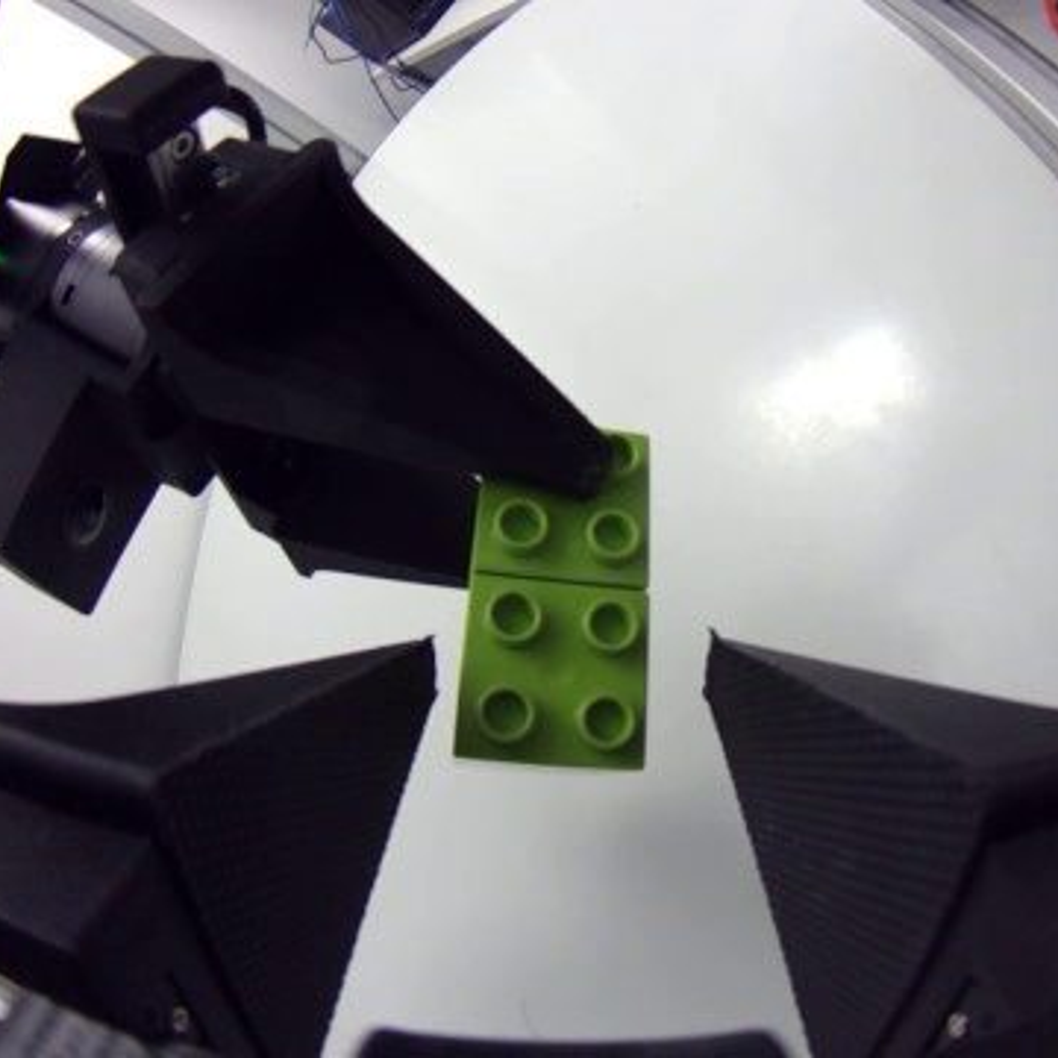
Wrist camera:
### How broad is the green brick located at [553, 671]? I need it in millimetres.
Approx. 30 millimetres

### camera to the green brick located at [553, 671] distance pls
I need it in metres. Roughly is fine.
Approx. 0.11 metres

